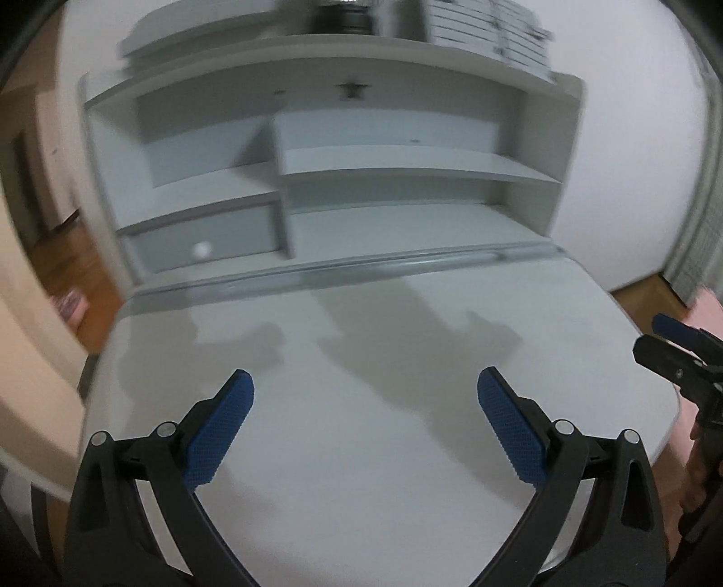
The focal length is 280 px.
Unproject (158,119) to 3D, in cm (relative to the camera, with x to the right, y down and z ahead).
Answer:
(-33.5, -28.7, 29.4)

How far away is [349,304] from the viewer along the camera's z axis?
1.054 ft

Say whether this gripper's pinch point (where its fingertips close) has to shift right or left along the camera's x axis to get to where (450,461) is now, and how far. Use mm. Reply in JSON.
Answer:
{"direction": "right", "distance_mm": 72}

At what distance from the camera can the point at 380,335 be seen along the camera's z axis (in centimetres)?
29.0

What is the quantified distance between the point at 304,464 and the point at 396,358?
13.4 cm

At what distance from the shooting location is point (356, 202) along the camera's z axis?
501 millimetres

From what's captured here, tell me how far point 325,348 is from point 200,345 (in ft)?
0.468

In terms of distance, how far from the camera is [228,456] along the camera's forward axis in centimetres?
18.4

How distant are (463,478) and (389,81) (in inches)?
21.02

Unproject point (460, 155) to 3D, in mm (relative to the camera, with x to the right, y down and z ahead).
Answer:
(169, -240, 418)

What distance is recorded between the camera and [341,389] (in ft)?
0.790

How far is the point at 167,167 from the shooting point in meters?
0.355

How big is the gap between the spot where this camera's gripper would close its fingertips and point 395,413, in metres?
0.120

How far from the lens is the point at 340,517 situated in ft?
0.514

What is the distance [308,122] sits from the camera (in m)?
0.381

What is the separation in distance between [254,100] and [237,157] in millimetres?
101

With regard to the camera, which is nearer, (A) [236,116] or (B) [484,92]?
(A) [236,116]

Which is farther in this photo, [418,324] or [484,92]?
[484,92]

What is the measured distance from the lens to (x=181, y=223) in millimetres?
311

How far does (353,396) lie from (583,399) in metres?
0.256

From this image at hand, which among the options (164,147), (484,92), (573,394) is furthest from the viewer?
(484,92)

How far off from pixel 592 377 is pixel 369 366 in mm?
273

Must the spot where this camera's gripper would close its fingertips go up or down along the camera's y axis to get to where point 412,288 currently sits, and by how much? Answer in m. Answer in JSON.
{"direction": "up", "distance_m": 0.042}

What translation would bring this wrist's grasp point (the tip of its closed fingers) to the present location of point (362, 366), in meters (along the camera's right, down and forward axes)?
(0.000, 0.034, 0.130)

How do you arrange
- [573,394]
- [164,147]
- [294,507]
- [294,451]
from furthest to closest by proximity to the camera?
1. [164,147]
2. [573,394]
3. [294,451]
4. [294,507]

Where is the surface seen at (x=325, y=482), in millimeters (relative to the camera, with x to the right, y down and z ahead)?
(-29, 146, 178)

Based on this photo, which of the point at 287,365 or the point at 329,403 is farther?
the point at 287,365
